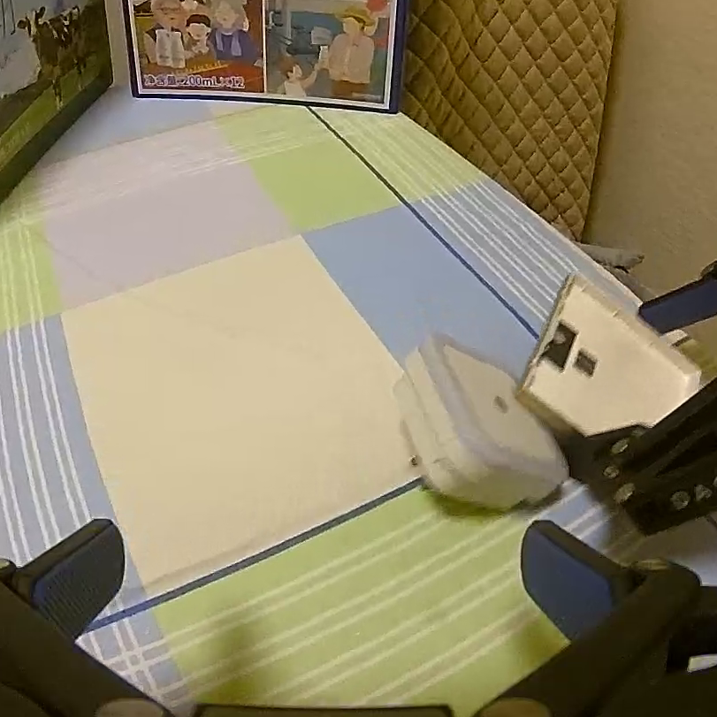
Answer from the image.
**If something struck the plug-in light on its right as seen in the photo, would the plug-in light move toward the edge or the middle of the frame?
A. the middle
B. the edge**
A. the middle

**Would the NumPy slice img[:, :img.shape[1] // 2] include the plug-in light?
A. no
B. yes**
A. no

